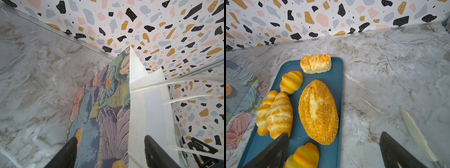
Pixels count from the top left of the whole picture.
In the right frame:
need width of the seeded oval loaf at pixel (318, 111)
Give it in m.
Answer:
Probably around 0.094 m.
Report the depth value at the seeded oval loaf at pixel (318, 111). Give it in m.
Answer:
I'd say 0.224 m.
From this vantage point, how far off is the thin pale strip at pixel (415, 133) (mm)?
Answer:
194 mm.
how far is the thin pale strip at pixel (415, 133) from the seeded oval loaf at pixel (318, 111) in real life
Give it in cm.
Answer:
My estimate is 21.2 cm.
